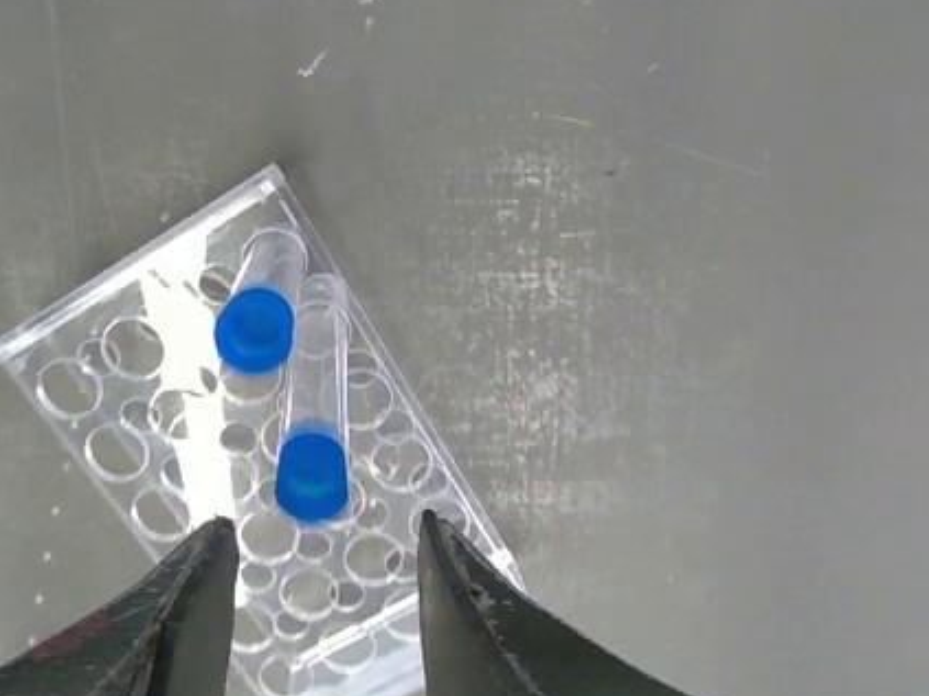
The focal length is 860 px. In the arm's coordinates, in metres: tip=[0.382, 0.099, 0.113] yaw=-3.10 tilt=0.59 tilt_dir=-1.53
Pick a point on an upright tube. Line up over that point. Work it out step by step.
Upright tube: at (255, 330)
Where the gripper would land: (327, 530)
Gap right in the image ≈ -0.012 m
Gap up in the image ≈ 0.035 m
Image right, in the arm's axes = (cos(yaw), sin(yaw)) = (cos(-3.10), sin(-3.10)) = (-0.999, -0.042)
Image up, in the arm's axes = (-sin(yaw), cos(yaw)) = (0.042, -0.999)
Move = gap right × image right + gap up × image up = -0.012 × (-0.999, -0.042) + 0.035 × (0.042, -0.999) = (0.013, -0.034) m
Goal = tip + move = (0.382, 0.099) + (0.013, -0.034) = (0.395, 0.065) m
Distance to move = √(0.013² + (-0.034)²) = 0.036 m
Lined up before moving (within 0.02 m)? 0.036 ≥ 0.02, so no
